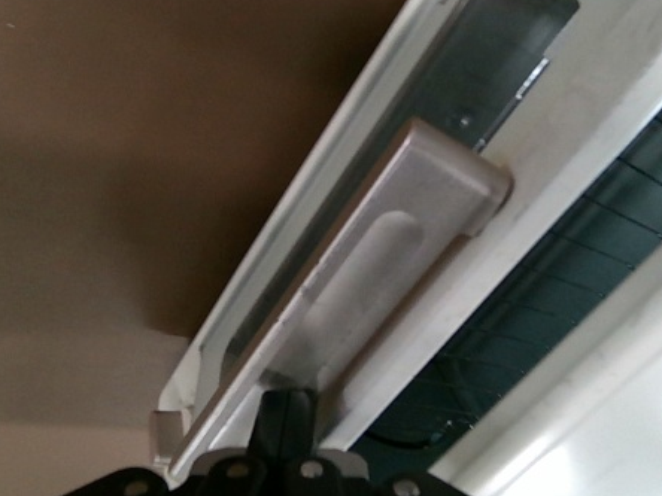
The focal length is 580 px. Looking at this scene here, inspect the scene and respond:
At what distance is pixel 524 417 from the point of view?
15.9cm

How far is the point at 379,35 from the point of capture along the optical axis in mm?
286

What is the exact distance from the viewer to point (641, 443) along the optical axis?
18.4 cm

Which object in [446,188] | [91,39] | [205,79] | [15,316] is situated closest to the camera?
[446,188]

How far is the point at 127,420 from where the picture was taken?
0.431 meters

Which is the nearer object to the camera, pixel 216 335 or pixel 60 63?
pixel 60 63

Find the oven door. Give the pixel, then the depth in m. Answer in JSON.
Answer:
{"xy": [446, 52], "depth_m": 0.228}

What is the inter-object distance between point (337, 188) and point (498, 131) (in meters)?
0.097

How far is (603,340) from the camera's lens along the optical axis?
147 millimetres

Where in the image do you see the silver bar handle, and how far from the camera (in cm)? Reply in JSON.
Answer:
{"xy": [403, 224], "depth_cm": 16.0}

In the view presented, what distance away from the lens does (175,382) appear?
0.361 meters

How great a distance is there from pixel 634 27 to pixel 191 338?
1.060 feet

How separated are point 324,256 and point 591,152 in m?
0.079

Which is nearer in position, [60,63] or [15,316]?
[60,63]

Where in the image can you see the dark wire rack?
[595, 262]

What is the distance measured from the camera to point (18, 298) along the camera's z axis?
12.81 inches

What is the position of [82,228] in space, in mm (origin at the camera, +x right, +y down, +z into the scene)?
(-133, -11, 307)

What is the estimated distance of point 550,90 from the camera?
17.8 centimetres

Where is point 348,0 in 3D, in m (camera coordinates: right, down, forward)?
(0.008, -0.119, 0.269)

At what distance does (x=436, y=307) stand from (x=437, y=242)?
0.020 metres
